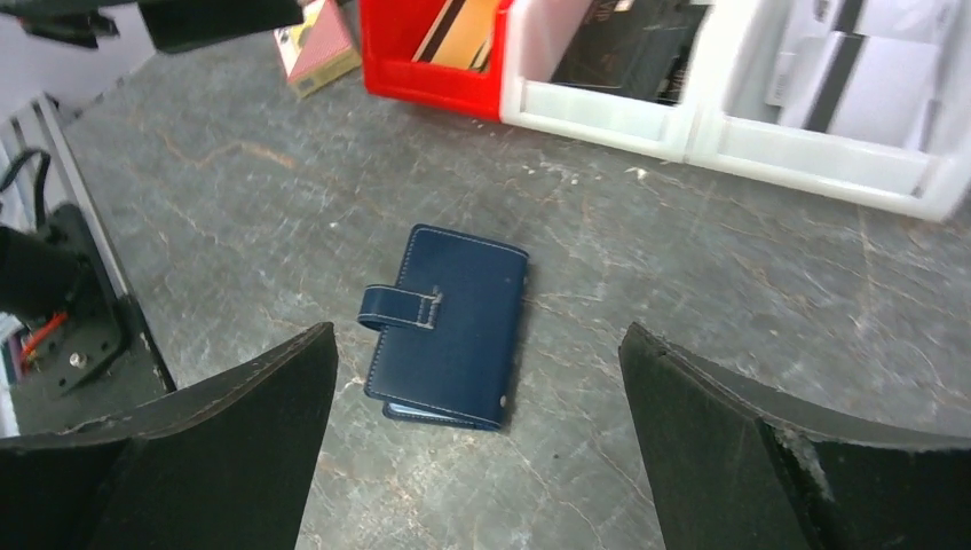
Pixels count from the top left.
### gripper too close to the dark navy folding card holder at (443, 315). which way should it move sideways, left or right?
right

### Tell me: which way should the gripper move sideways to avoid the strap at (393, 306), left or right?
right

